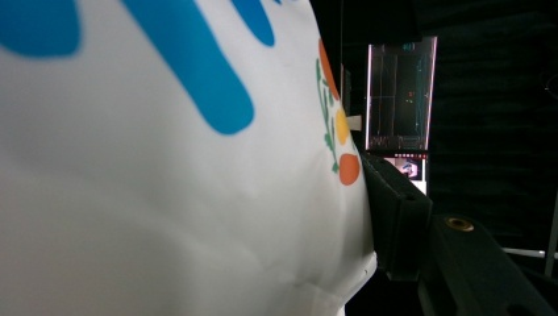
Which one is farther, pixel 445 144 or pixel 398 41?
pixel 445 144

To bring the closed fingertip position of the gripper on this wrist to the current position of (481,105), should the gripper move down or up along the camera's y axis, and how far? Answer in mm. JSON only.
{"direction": "up", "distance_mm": 260}

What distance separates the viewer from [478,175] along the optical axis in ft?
4.911

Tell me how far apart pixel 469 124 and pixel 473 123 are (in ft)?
0.060

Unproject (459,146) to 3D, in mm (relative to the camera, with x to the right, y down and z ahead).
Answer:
(941, -57, 1475)

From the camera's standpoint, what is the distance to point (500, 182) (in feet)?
4.838

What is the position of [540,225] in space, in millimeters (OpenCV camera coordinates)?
(1366, 355, 1484)

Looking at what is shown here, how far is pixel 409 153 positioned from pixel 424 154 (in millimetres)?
64

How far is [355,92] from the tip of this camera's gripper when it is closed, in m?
1.369

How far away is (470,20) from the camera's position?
4.200 feet

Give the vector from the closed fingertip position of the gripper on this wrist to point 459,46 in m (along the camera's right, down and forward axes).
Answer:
(0.837, -0.524, 1.211)

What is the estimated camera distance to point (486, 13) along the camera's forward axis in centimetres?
126.1

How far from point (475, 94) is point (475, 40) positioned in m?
0.248

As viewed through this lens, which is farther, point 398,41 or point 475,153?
point 475,153

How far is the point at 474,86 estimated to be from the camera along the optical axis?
1.367 meters

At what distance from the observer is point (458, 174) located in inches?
59.98

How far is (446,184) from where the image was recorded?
156.0 cm

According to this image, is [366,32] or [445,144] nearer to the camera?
[366,32]

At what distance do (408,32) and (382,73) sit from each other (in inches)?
7.53

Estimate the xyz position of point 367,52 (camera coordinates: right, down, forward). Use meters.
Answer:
(0.395, -0.467, 1.260)

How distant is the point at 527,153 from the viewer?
140.1 cm

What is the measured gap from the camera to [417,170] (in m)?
1.389

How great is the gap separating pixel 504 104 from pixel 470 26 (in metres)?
0.408

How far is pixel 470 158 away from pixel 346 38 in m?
0.918
